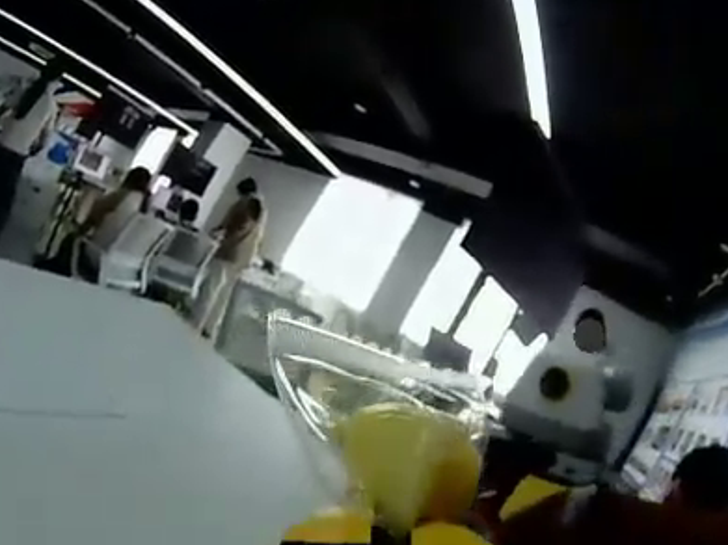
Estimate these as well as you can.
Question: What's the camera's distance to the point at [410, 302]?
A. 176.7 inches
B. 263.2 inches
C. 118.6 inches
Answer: A

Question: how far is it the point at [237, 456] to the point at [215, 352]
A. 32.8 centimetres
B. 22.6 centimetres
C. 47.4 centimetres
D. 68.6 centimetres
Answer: C

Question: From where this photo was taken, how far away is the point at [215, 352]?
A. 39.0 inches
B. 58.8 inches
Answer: A

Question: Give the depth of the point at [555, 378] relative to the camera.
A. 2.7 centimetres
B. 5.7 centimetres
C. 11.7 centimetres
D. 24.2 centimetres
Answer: D

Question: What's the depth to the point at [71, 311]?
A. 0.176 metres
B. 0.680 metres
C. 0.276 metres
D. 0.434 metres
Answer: B

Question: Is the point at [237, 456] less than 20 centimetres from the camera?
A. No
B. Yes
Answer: A

